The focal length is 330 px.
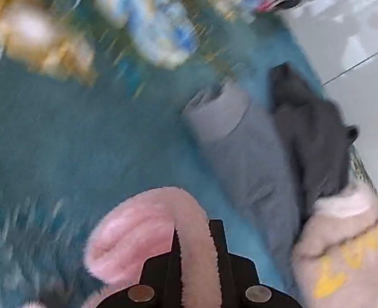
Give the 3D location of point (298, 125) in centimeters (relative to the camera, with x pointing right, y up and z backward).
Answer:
(16.2, 4.1, -47.1)

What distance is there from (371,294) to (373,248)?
0.244 ft

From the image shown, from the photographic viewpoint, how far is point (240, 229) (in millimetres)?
352

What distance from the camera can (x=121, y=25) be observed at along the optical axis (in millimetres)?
351

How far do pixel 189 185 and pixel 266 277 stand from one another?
0.473 feet

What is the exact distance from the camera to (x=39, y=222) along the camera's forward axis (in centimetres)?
17.6

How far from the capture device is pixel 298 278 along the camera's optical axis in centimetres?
35.8

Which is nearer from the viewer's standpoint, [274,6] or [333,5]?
[274,6]

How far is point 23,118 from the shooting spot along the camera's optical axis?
19.9 cm

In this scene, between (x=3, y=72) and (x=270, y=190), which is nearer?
(x=3, y=72)

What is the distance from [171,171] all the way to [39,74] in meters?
0.14

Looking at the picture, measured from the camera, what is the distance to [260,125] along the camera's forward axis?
0.41m

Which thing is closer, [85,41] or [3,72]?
[3,72]

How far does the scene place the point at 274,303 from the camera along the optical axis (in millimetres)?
74

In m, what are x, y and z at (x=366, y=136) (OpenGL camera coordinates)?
(1.061, 0.093, -1.775)

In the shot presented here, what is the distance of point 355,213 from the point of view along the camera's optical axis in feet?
1.45

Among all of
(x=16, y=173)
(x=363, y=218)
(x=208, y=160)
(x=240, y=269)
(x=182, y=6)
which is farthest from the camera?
(x=182, y=6)

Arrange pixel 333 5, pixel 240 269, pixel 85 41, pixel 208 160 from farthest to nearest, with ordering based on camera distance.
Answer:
pixel 333 5 → pixel 208 160 → pixel 85 41 → pixel 240 269

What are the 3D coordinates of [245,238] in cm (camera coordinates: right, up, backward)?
(6.1, -9.2, -35.0)

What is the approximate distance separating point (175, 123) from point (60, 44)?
0.14 metres

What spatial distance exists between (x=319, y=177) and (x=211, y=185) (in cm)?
18.5

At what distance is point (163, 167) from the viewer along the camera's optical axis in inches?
11.72

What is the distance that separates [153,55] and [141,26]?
0.05 meters
